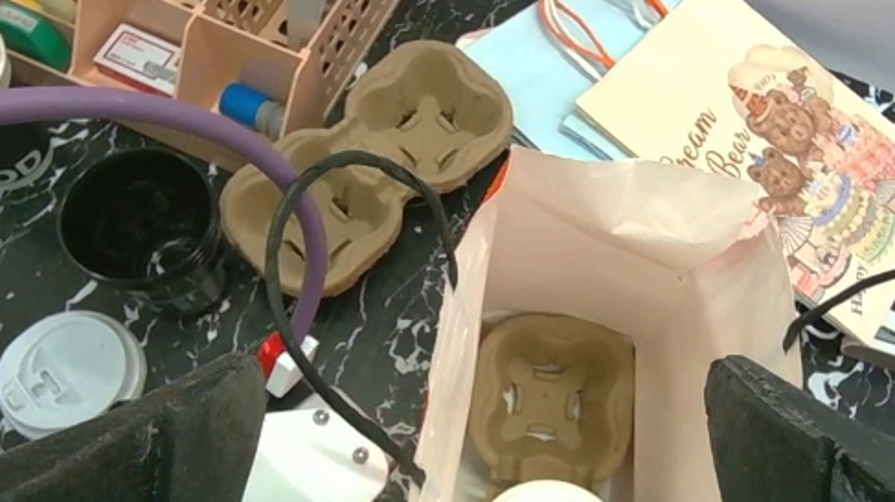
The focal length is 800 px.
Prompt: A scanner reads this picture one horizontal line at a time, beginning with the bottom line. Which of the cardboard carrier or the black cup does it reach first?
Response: The cardboard carrier

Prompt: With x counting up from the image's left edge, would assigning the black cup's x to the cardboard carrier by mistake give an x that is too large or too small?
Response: Too small

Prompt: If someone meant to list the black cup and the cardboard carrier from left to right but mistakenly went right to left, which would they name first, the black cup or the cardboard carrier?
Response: The cardboard carrier

